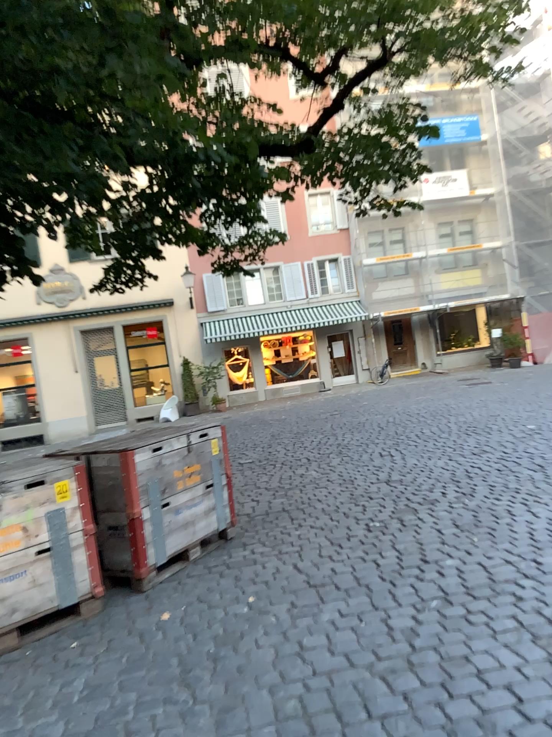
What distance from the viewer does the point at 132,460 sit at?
4141 millimetres

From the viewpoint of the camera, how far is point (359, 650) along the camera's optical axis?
2.86m

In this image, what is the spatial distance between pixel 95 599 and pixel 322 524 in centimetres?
189

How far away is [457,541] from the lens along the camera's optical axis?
13.7 ft

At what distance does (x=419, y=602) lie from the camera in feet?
10.9

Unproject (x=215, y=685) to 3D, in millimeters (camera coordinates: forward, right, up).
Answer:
(2719, -265, -1454)

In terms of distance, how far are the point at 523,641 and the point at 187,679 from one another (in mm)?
1553

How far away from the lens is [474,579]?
355cm

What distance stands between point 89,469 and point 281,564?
1480 mm

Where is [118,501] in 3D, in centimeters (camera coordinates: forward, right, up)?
(414, -107, -96)

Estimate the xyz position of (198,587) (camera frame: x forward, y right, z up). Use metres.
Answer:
(3.95, -0.50, -1.47)

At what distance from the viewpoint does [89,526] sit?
12.5 feet

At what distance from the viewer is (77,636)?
3443 millimetres

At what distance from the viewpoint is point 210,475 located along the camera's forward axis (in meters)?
4.95

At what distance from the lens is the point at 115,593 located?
404 centimetres

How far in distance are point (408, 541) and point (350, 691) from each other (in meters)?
1.89
